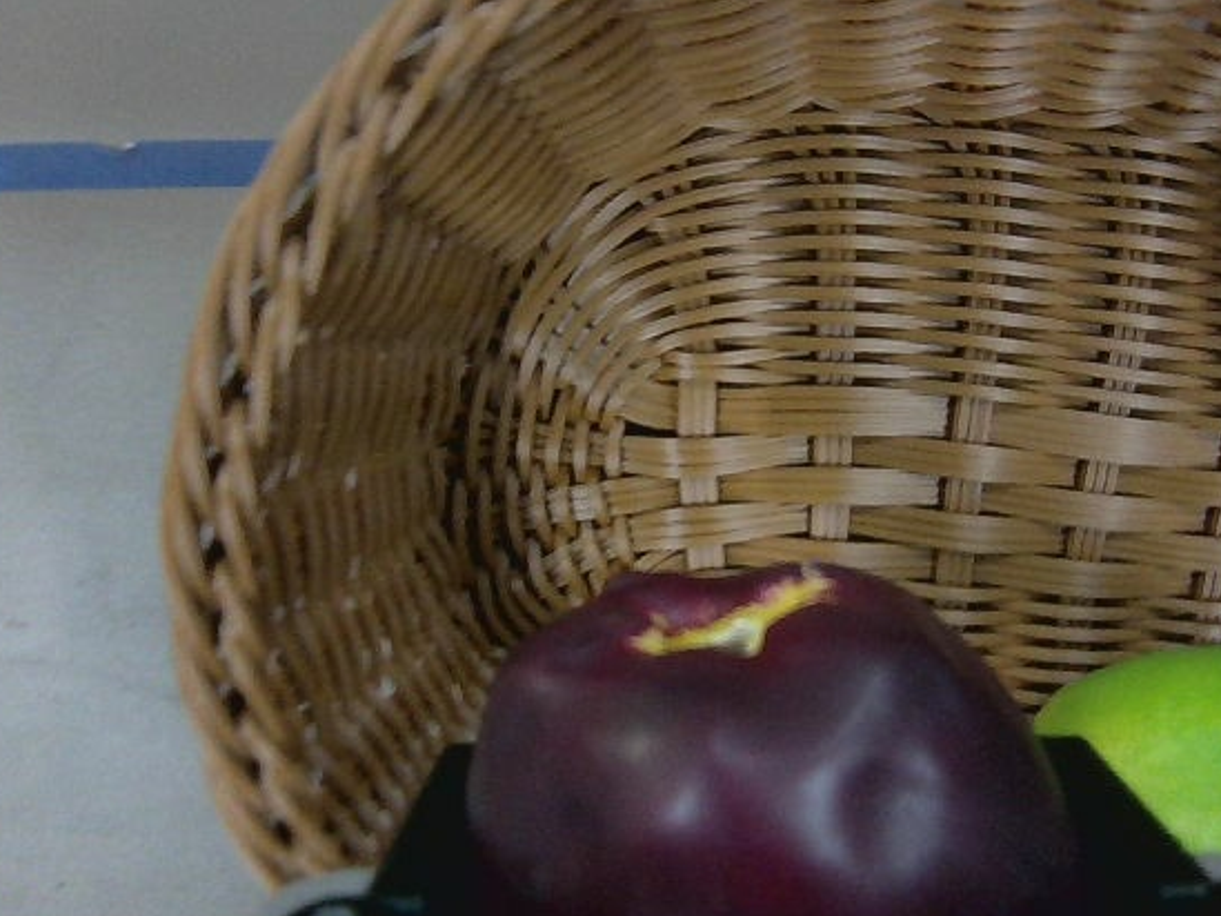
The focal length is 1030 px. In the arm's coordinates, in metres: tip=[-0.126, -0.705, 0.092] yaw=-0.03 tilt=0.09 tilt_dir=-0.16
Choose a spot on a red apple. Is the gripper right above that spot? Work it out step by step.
Red apple: at (759, 752)
Going straight down, the gripper lands at: (707, 613)
Gap right in the picture ≈ -0.006 m, after correcting for the viewing angle (in raw pixels, the point is right of the landing spot)
Gap up in the picture ≈ 0.022 m, after correcting for the viewing angle (in raw pixels, the point is below the landing spot)
Picture right, in the arm's axes = (cos(yaw), sin(yaw)) = (cos(-0.03), sin(-0.03)) = (1.000, -0.030)
Picture up, in the arm's axes = (-sin(yaw), cos(yaw)) = (0.030, 1.000)
Move = gap right × picture right + gap up × picture up = -0.006 × (1.000, -0.030) + 0.022 × (0.030, 1.000) = (-0.005, 0.022) m
Goal = tip + move = (-0.126, -0.705) + (-0.005, 0.022) = (-0.131, -0.683) m
Distance to move = √((-0.005)² + 0.022²) = 0.023 m
Lined up (within 0.02 m)? 0.023 ≥ 0.02, so no
